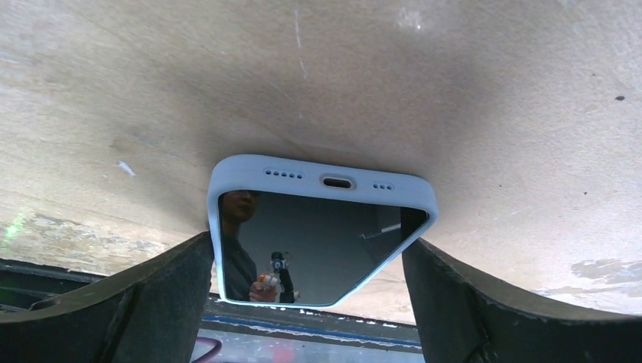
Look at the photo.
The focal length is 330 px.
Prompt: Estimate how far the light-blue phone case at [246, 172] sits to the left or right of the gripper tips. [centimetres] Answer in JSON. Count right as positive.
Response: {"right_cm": -1.5}

